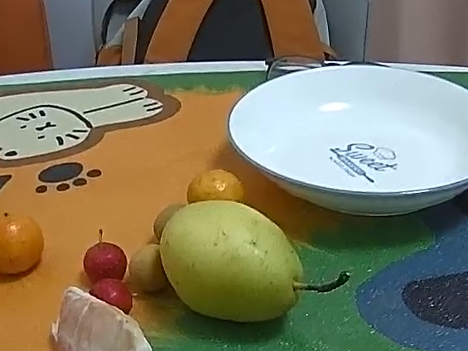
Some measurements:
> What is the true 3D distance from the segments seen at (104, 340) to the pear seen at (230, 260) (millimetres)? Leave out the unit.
72
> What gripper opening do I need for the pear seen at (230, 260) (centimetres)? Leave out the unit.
8.1
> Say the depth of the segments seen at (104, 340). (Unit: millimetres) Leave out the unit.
293
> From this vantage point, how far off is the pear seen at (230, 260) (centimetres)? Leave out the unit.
30.1
